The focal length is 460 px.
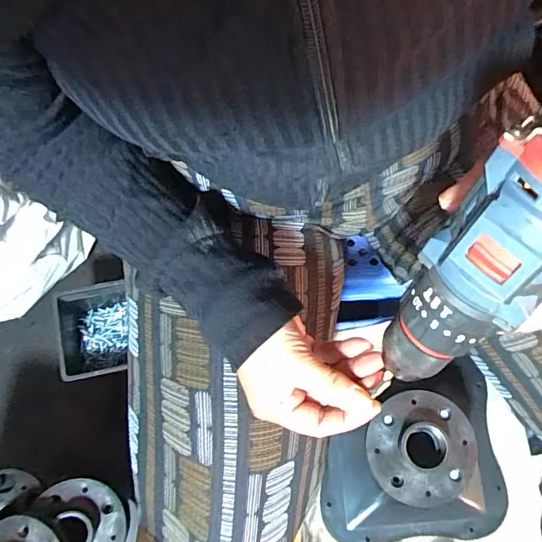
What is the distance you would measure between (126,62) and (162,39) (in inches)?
0.88

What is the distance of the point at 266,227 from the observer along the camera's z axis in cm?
41.1

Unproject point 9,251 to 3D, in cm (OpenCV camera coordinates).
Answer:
(-34.4, -2.4, 63.0)

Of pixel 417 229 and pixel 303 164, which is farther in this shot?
pixel 417 229

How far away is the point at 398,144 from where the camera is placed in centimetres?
29.0

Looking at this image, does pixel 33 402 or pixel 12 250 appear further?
pixel 33 402

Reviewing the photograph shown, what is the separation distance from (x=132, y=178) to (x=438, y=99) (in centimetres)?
21.6

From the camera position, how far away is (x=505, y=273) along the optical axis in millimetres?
181

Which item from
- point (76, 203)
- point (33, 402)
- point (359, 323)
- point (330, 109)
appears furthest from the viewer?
point (33, 402)

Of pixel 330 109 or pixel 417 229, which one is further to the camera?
pixel 417 229

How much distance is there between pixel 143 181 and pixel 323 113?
174 millimetres

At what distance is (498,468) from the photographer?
1.457ft

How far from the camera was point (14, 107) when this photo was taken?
0.275 meters

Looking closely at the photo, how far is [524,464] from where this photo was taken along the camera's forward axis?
0.448m

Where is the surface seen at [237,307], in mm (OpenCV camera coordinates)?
(-22, 25, 307)

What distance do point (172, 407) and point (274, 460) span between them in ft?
0.313

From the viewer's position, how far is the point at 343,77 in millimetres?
200

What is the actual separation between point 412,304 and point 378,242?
255 millimetres

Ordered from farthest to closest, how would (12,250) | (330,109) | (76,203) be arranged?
(12,250) > (76,203) > (330,109)

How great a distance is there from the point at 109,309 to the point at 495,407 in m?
0.576

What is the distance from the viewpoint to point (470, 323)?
209 millimetres

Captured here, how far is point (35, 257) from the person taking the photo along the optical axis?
25.65 inches

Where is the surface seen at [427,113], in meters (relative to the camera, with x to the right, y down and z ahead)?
(0.099, -0.099, 0.287)
